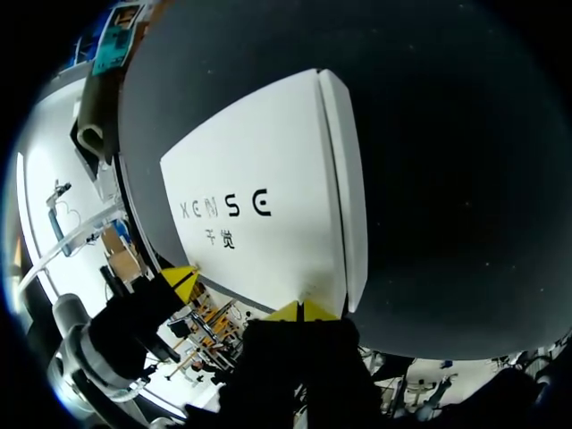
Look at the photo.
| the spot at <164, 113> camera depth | 189mm. |
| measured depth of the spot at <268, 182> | 90mm. |
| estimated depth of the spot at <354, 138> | 92mm. |
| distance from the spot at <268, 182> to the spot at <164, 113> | 260mm. |
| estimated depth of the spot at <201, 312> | 2698mm. |
